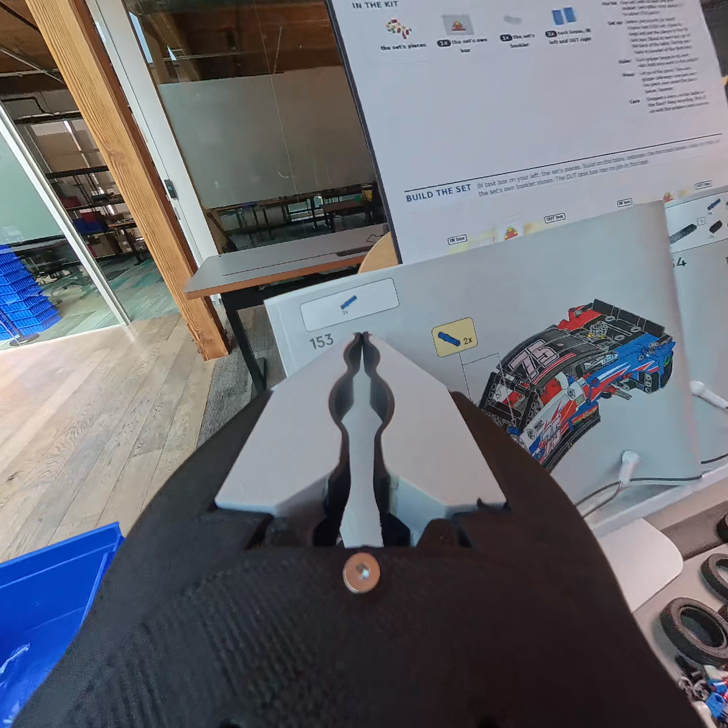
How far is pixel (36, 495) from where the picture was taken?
Roughly 1.411 metres from the viewpoint.
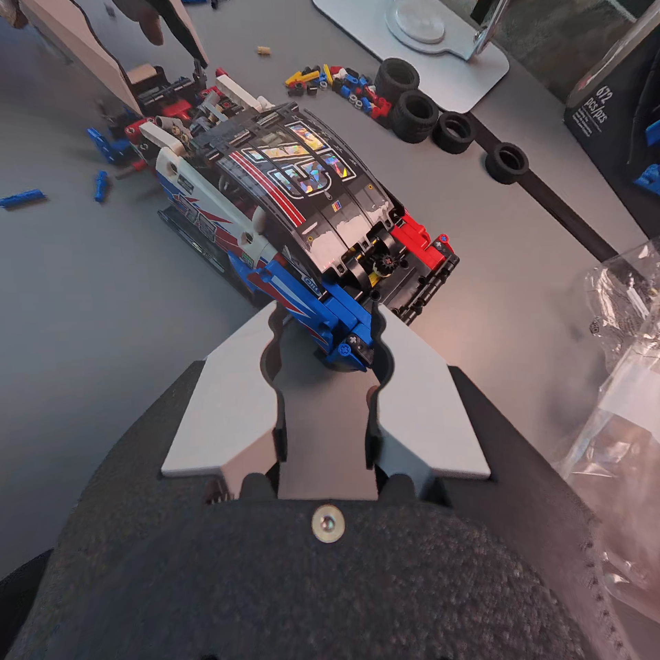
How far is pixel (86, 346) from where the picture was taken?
Roughly 0.173 metres from the viewpoint.
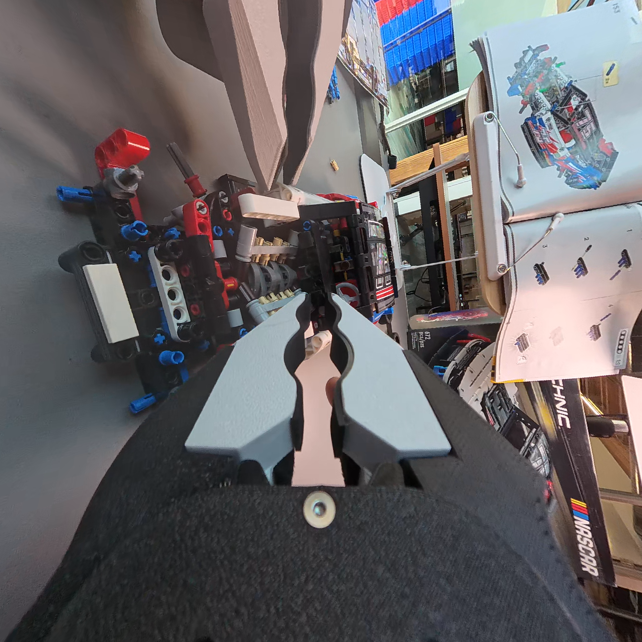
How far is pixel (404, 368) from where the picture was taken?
Roughly 0.086 metres from the viewpoint.
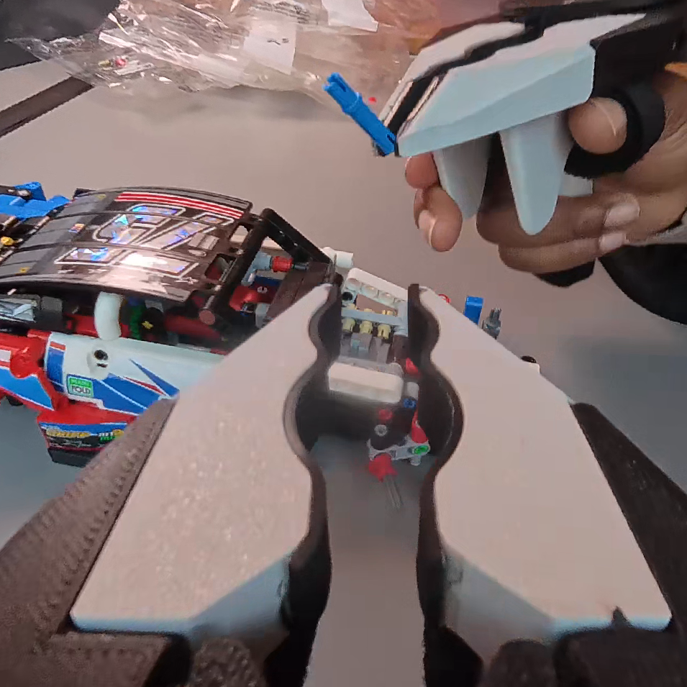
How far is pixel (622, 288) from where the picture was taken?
Roughly 0.332 metres from the viewpoint.
